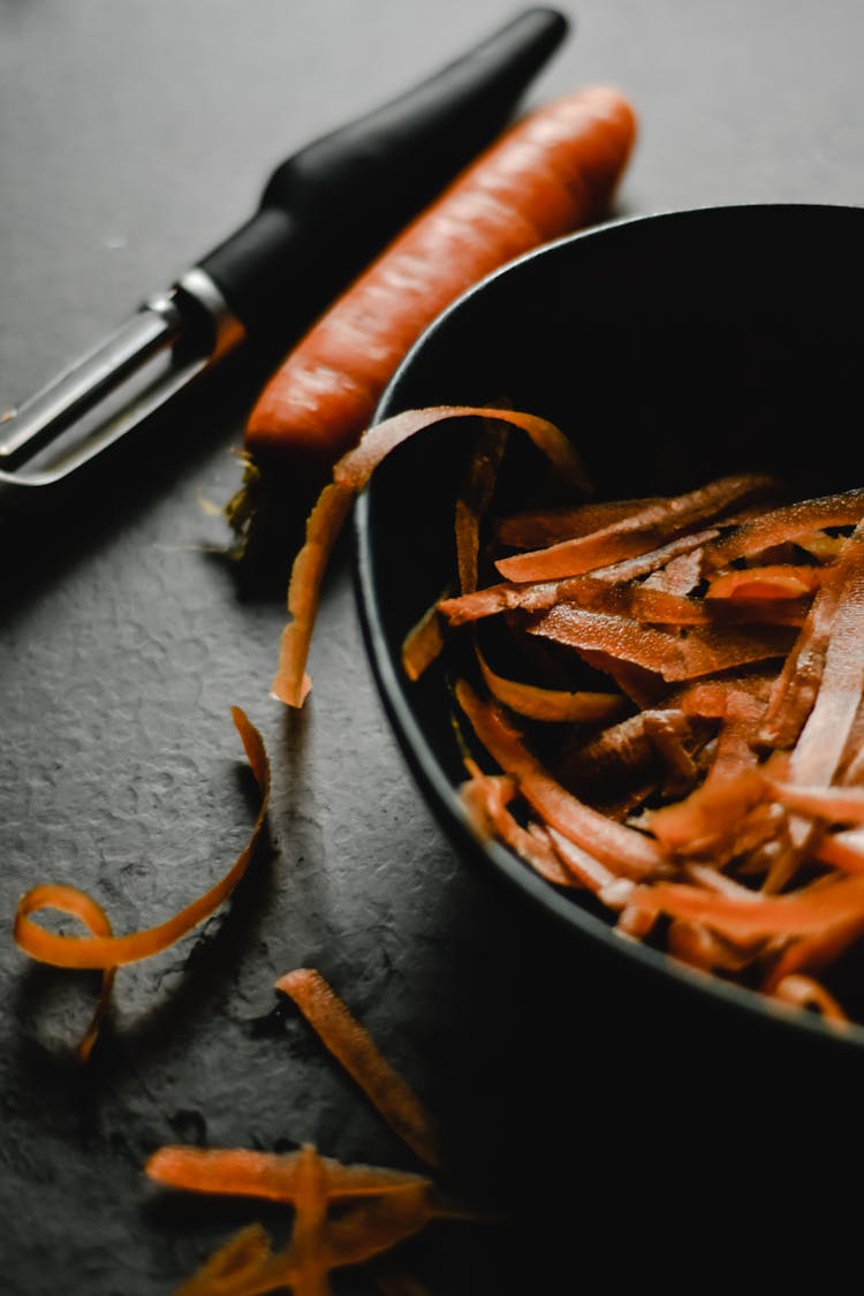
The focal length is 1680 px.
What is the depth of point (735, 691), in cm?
33.7
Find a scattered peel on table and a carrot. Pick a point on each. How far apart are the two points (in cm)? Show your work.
Scattered peel on table: at (133, 942), depth ≈ 34.1 cm
Carrot: at (439, 270), depth ≈ 43.6 cm
Offset in the image plane ≈ 17.0 cm
Depth offset = 43.6 - 34.1 = 9.5 cm
Distance = √(offset in the image plane² + depth offset²) = √(17.0² + 9.5²) = 19.5 cm
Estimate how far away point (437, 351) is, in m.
0.340
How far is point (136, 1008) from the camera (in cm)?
34.9
